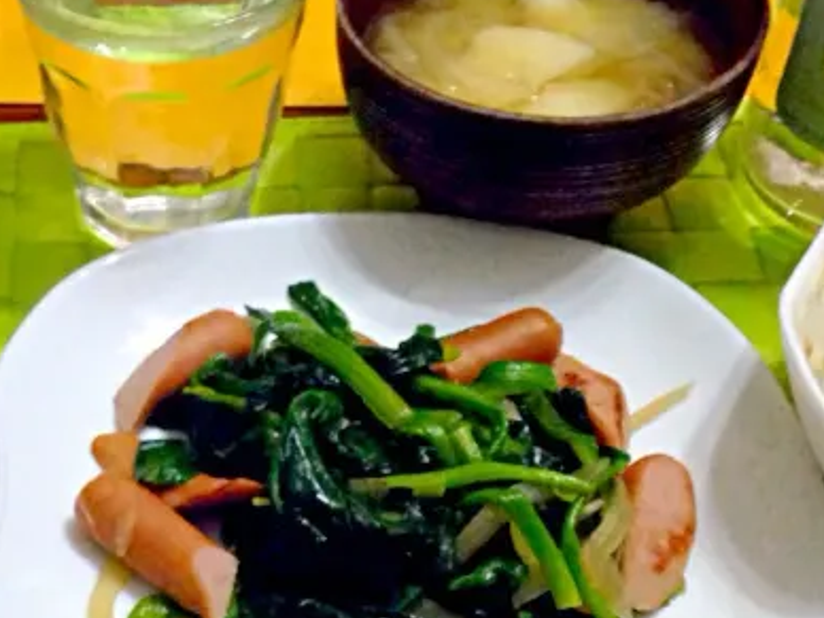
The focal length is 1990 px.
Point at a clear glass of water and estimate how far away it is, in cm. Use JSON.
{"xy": [164, 24], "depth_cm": 50.8}
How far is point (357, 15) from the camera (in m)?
0.504
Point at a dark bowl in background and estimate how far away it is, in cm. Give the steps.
Location: (534, 145)
Edge pixels: (347, 81), (767, 18)
Size in the image = √((767 − 347)² + (81 − 18)²) = 425 px
Actual size ≈ 10.5 cm
Distance from the camera = focal length × actual size ÷ size in the image = 1990 × 10.5 ÷ 425 = 49.2 cm
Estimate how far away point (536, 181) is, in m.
0.479
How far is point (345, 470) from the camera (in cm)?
44.6
